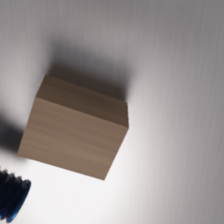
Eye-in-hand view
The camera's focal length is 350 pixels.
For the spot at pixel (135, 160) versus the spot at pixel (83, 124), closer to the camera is the spot at pixel (83, 124).
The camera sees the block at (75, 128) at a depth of 17 cm.
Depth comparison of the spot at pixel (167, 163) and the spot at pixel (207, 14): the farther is the spot at pixel (167, 163).
